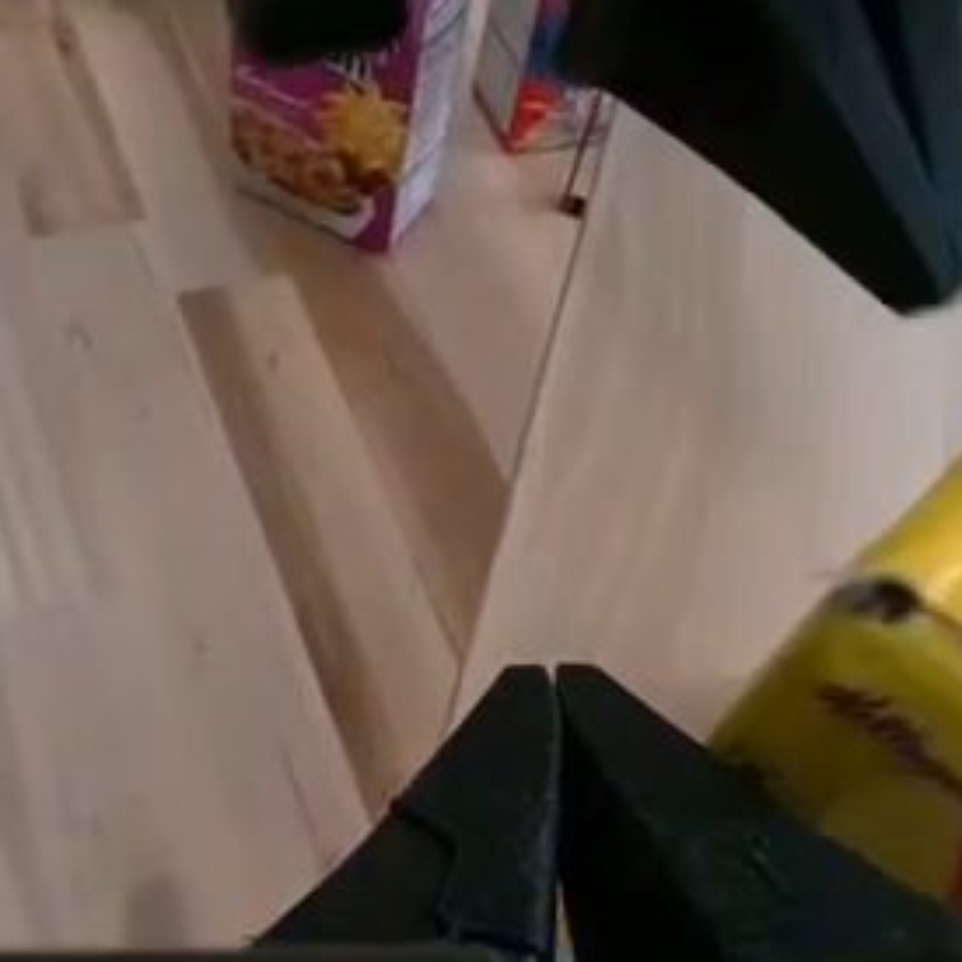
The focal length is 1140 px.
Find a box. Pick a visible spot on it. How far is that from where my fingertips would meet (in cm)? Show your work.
Where the fingertips would meet: pixel (565, 710), depth ~ 10.9 cm
Box: pixel (337, 124), depth ~ 41.3 cm
Forward = object depth - fingertip depth = 41.3 - 10.9 = 30.4 cm
Right of the fingertips ~ -5.3 cm
Down from the fingertips ~ -16.2 cm
Distance = sqrt(forward**2 + right**2 + down**2) = sqrt(30.4**2 + (-5.3)**2 + (-16.2)**2) = 34.9 cm
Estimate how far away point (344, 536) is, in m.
0.383
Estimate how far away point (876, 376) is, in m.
0.258
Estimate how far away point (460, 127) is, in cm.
50.5
